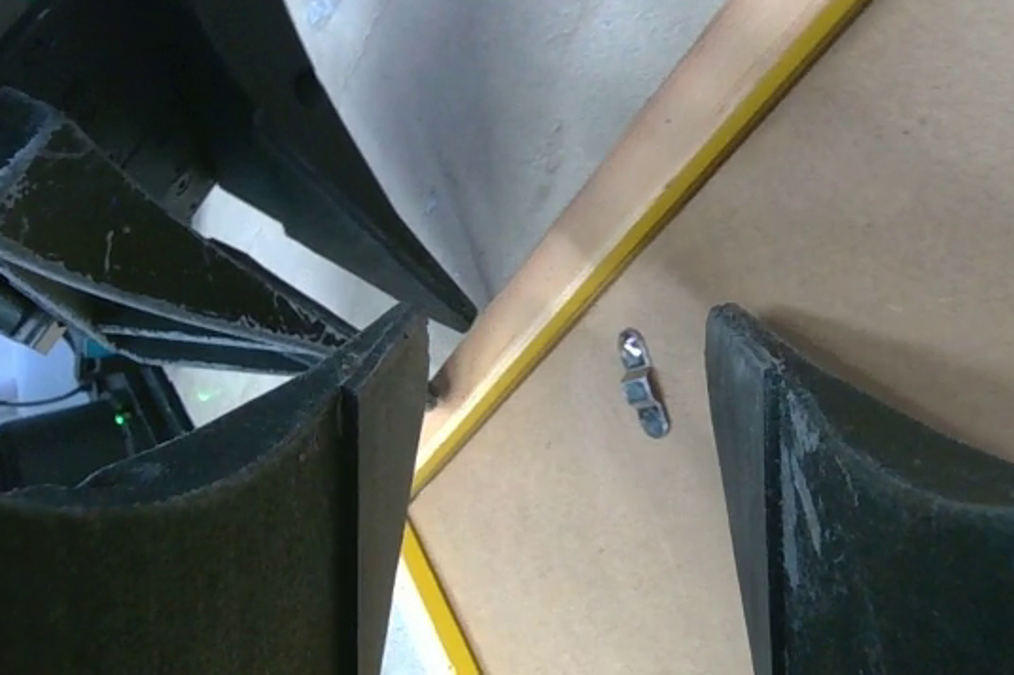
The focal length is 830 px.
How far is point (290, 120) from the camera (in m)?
0.172
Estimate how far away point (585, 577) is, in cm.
20.3
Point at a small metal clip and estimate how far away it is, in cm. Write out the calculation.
Position in the image: (634, 352)
Opposite edges: (624, 332), (656, 437)
Apparent size = sqrt((656 - 624)**2 + (437 - 332)**2) = 110 px
Real size ~ 2.4 cm
Distance from the camera = focal length * real size / apparent size = 830 * 2.4 / 110 = 18.1 cm
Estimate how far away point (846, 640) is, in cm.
7.4
